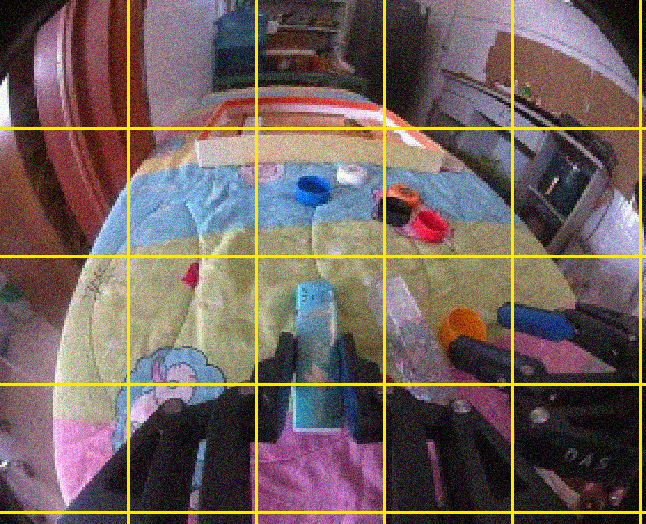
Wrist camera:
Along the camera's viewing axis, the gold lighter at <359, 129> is 0.30 m out.
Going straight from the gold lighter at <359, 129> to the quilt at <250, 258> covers 0.26 m.
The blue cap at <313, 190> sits 0.21 m from the camera.
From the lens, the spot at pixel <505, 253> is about 0.20 m away.
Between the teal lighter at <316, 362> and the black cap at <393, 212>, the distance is 0.15 m.
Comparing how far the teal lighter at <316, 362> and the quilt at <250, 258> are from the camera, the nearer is the teal lighter.
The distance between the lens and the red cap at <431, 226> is 0.20 m.
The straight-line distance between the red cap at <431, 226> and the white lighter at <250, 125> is 0.27 m.
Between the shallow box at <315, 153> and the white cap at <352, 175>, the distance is 0.06 m.
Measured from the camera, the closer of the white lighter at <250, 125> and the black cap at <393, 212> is the black cap.
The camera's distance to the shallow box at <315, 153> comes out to 0.25 m.
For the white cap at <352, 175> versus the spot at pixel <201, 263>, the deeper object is the white cap at <352, 175>.
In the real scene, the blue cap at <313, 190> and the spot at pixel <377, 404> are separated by 0.18 m, point to point.
